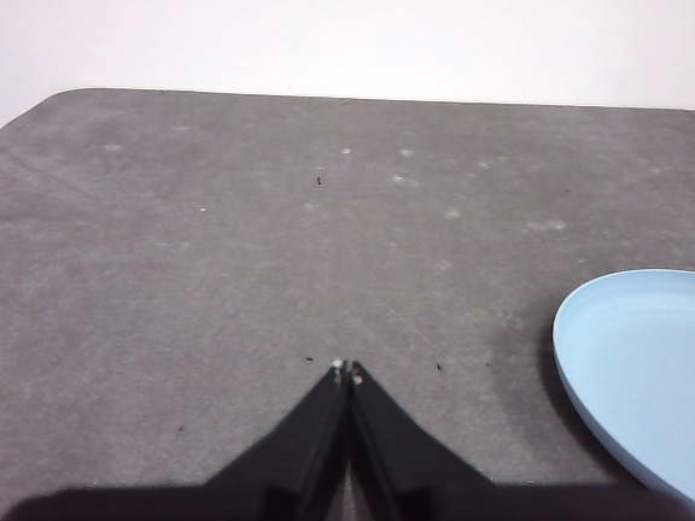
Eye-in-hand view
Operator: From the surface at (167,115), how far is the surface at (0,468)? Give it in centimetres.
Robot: 49.4 centimetres or so.
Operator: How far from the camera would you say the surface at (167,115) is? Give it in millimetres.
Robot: It's roughly 653 millimetres from the lens.
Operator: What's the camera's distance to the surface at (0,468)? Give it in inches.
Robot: Looks like 9.4 inches.
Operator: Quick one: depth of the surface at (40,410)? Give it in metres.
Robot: Somewhere near 0.269 metres.
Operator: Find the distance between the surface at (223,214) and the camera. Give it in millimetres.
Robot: Looks like 451 millimetres.
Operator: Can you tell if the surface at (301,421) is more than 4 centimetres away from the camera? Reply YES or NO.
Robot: YES
